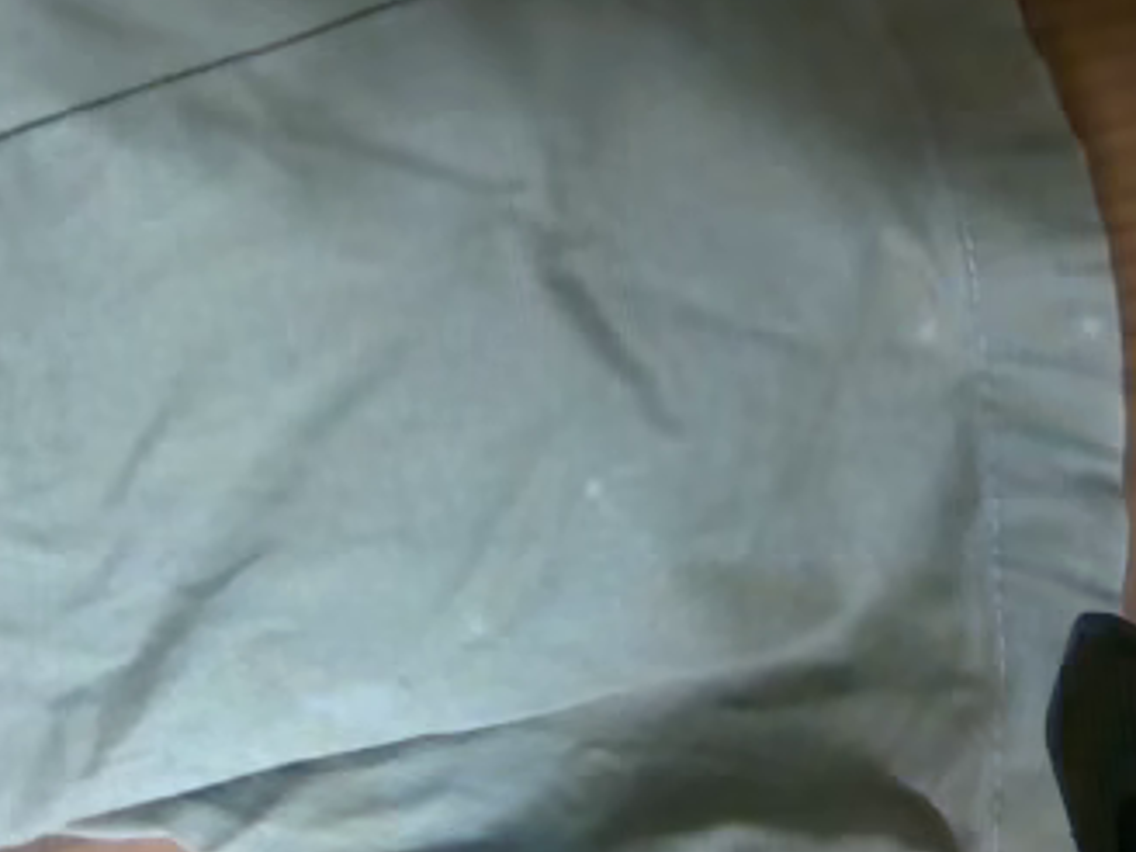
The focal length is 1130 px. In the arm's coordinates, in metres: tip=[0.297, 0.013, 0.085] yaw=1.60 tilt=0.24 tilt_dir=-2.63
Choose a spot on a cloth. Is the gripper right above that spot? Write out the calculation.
Cloth: pixel (244, 174)
Spot straight below the gripper: (569, 368)
Error right in the image ≈ -0.056 m
Error up in the image ≈ 0.033 m
Image right, in the arm's axes = (cos(yaw), sin(yaw)) = (cos(1.60), sin(1.60)) = (-0.029, 1.000)
Image up, in the arm's axes = (-sin(yaw), cos(yaw)) = (-1.000, -0.029)
Move = error right × image right + error up × image up = -0.056 × (-0.029, 1.000) + 0.033 × (-1.000, -0.029) = (-0.031, -0.057) m
New position = tip + move = (0.297, 0.013) + (-0.031, -0.057) = (0.266, -0.044) m
Distance to move = √((-0.031)² + (-0.057)²) = 0.065 m
Lined up (within 0.02 m)? 0.065 ≥ 0.02, so no
